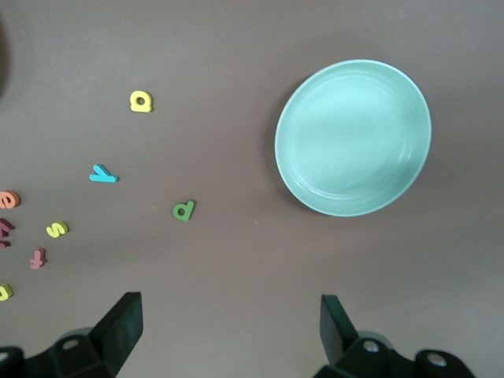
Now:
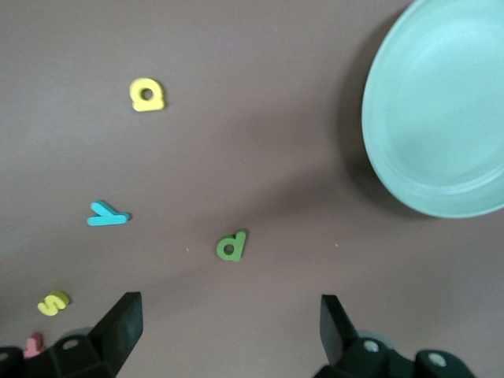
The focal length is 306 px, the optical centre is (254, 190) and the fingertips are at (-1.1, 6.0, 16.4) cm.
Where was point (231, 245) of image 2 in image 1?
[183, 209]
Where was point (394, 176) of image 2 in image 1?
[297, 184]
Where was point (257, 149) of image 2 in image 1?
[209, 148]
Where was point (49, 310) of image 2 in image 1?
[53, 233]
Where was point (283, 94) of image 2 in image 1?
[231, 115]
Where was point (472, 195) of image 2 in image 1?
[351, 203]
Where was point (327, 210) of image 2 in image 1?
[251, 197]
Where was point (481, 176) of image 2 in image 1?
[358, 191]
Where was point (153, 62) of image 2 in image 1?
[148, 82]
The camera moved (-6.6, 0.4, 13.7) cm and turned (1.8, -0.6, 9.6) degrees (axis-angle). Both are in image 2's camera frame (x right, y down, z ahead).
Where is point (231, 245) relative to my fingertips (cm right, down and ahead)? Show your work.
In image 1: (183, 209)
Lens distortion: small
With the camera's turn undone = (183, 209) rotated by (-1.8, 0.6, -9.6) degrees = (191, 230)
Disparity in x = 191 - 231 = -40 px
Pixels from centre = 191 - 254 = -63 px
Depth = (focal length * move right - pixels from centre * move ahead) / disparity = (306 * (-6.6) - (-63) * 13.7) / (-40) = (-2019.6 - (-863.1)) / (-40) = -1156.5 / (-40) = 28.9 cm
Right of the camera = (x - centre x) * depth / focal length = (231 - 254) * 28.9 / 306 = -2.2 cm
Down from the camera = (y - centre y) * depth / focal length = (245 - 190) * 28.9 / 306 = 5.2 cm
Offset = (right, down, depth) - fingertips = (-2.2, 5.2, 28.9) - (-1.1, 6.0, 16.4) = (-1.1, -0.8, 12.5) cm
If I closed now, would that point be between the fingertips? no
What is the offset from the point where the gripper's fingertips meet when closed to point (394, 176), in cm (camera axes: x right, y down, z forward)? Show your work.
In image 1: (297, 184)
Lens distortion: small
With the camera's turn undone = (297, 184) rotated by (-1.8, 0.6, -9.6) degrees = (299, 186)
Disparity in x = 299 - 394 = -95 px
Pixels from centre = 299 - 254 = 45 px
Depth = (focal length * move right - pixels from centre * move ahead) / disparity = (306 * (-6.6) - 45 * 13.7) / (-95) = (-2019.6 - 616.5) / (-95) = -2636.1 / (-95) = 27.7 cm
Right of the camera: about 12.9 cm
Down from the camera: about -1.3 cm
Offset = (right, down, depth) - fingertips = (12.9, -1.3, 27.7) - (-1.1, 6.0, 16.4) = (14.0, -7.3, 11.3) cm
If I closed now, would that point be between the fingertips? no
